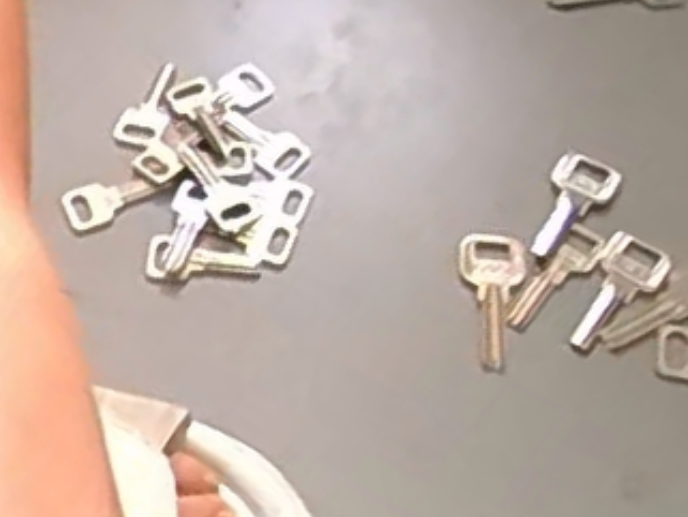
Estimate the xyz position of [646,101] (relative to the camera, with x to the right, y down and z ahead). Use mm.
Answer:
(119, -62, 517)

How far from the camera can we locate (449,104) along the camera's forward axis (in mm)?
512

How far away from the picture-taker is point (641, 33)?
541 mm

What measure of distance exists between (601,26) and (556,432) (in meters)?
0.186

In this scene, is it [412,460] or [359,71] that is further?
[359,71]

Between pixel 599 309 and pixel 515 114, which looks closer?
pixel 599 309

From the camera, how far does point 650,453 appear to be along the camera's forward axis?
1.448 ft

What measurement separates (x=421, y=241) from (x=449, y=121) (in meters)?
0.058

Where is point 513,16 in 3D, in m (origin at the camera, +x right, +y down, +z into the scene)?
(0.072, -0.104, 0.557)

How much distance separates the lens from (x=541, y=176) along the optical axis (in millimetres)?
491

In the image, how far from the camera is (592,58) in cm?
53.3

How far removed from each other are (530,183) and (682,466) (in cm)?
11.7

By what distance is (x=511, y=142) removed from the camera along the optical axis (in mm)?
502

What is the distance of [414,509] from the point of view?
18.67 inches

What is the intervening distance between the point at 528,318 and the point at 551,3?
15.6 cm

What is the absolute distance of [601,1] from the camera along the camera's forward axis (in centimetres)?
53.8

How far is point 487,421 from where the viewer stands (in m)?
0.450

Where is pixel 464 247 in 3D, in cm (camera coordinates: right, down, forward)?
(4.3, -0.4, 47.1)

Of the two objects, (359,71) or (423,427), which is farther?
(359,71)

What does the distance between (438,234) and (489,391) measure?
64 millimetres
